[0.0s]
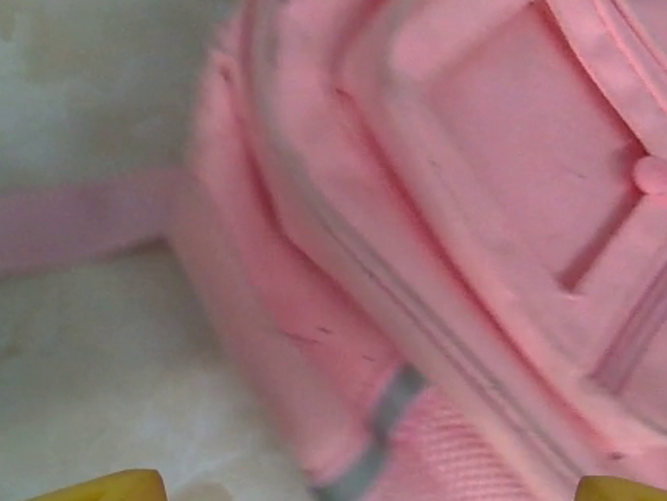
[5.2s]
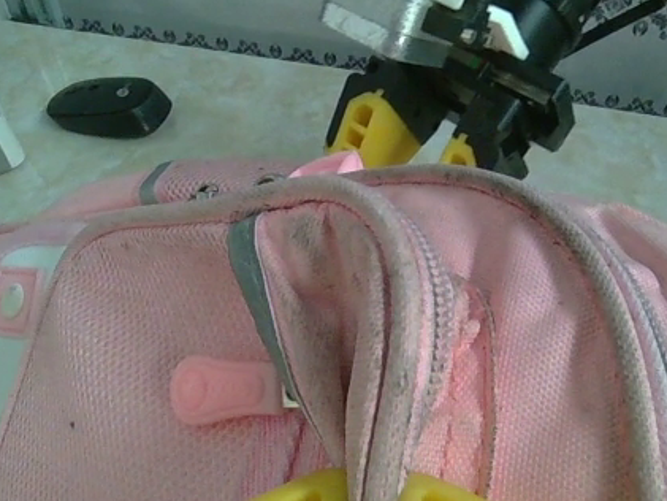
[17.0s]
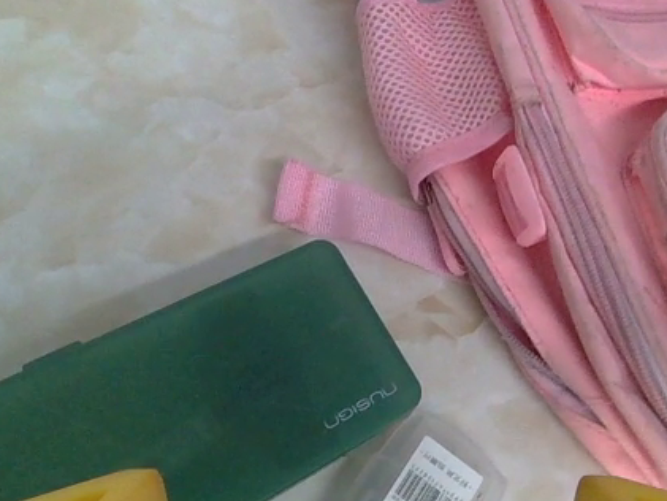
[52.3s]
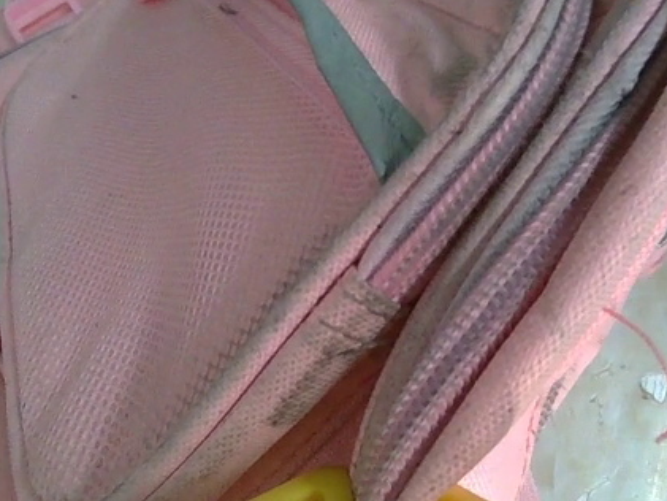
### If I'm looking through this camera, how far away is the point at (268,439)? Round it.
4 inches

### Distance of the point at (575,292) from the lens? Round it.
3 inches

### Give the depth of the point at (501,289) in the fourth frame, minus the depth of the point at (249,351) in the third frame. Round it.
-5 inches

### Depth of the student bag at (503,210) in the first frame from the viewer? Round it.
7 inches

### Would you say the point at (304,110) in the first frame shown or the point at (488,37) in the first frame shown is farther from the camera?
the point at (488,37) in the first frame shown

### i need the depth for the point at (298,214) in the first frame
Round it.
7 inches

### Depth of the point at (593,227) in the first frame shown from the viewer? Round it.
8 inches

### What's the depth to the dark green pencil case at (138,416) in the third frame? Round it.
7 inches

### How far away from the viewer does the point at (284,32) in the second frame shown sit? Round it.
26 inches

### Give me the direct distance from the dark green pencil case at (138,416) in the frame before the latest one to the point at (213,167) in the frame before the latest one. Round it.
4 inches

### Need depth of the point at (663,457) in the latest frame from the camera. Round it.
10 inches

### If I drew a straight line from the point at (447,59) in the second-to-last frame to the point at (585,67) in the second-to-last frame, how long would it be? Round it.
2 inches

